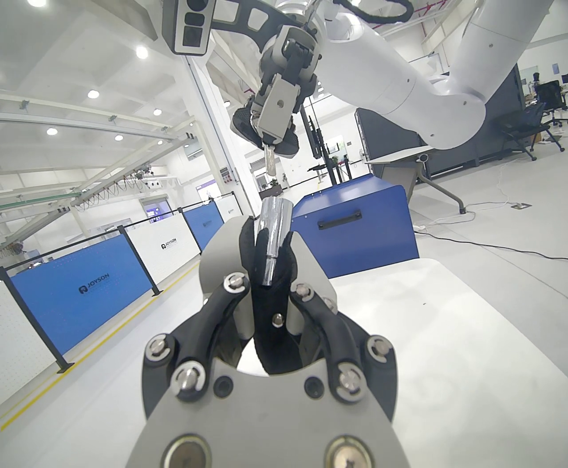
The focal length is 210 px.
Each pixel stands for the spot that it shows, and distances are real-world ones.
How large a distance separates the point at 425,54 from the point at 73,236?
9.834m

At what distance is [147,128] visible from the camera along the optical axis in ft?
16.517

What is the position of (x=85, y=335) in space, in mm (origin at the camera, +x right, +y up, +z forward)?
(-2280, -1187, 2454)

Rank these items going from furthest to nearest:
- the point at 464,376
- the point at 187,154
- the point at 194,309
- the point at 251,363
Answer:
the point at 187,154, the point at 194,309, the point at 251,363, the point at 464,376

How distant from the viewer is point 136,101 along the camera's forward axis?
421.0 cm

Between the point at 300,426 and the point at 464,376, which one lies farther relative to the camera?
the point at 464,376

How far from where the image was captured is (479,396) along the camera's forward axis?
0.246 meters

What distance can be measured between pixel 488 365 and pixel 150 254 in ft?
13.031

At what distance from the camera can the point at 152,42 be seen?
3.163m

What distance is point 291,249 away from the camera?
11.1cm

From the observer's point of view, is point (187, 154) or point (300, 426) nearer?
point (300, 426)

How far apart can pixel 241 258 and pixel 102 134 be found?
6184 mm

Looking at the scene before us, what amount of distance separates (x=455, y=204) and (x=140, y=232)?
4452mm

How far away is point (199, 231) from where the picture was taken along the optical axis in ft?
15.532

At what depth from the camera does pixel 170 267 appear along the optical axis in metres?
3.782

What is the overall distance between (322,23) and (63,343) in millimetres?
3515

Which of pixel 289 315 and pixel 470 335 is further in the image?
pixel 470 335

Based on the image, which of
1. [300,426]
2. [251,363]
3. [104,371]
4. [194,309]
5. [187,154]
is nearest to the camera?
[300,426]

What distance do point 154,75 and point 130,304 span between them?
13.589 feet

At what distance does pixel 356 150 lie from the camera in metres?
5.936

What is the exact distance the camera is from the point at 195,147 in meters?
6.109

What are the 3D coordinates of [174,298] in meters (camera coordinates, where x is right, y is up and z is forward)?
(-1.347, -0.826, 2.909)

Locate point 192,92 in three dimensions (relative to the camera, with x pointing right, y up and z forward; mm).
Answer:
(-1578, 2919, 4132)
